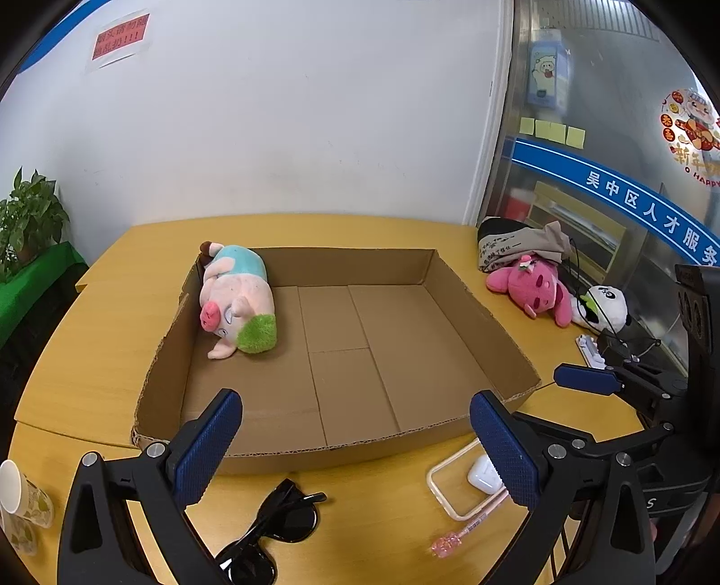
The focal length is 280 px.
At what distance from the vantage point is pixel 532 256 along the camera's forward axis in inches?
23.83

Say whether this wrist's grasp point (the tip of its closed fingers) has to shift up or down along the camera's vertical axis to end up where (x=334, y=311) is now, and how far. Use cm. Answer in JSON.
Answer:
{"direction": "up", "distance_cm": 3.4}

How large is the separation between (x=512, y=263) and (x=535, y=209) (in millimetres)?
414

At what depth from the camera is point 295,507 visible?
20.6cm

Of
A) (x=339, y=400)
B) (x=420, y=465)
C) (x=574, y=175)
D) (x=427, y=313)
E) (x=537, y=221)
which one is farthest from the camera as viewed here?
(x=537, y=221)

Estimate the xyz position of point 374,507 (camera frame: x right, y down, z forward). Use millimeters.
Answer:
(18, 193, 223)

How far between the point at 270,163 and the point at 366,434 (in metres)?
0.80

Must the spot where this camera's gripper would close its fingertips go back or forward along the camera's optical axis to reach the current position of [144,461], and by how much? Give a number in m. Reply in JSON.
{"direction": "back", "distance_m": 0.074}

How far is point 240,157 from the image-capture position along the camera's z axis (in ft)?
2.31

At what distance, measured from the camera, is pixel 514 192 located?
925mm

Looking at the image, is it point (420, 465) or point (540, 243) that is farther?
point (540, 243)

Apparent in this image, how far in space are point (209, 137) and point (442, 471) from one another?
3.156 feet

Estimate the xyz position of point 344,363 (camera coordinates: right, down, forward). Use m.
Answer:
(-0.015, 0.070, 0.369)

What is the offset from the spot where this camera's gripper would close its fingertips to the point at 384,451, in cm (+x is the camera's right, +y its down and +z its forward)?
(2.7, 10.2, 11.4)

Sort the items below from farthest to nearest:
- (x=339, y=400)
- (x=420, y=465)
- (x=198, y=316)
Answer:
(x=198, y=316), (x=339, y=400), (x=420, y=465)

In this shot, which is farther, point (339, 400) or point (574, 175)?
point (574, 175)

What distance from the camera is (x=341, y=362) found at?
1.209 feet

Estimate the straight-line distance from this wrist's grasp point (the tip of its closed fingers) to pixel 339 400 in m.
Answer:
0.20

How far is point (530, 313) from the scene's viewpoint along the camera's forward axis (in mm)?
533

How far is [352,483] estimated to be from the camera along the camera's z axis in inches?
9.54

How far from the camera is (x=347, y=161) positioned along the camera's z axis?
2.648 feet

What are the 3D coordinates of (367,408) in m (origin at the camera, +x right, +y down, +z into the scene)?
(0.014, 0.116, 0.315)

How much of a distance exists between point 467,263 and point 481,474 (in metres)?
0.60

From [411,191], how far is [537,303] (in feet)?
2.03

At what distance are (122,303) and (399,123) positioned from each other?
92.8 cm

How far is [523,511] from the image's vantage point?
211mm

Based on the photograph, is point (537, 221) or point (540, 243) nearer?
point (540, 243)
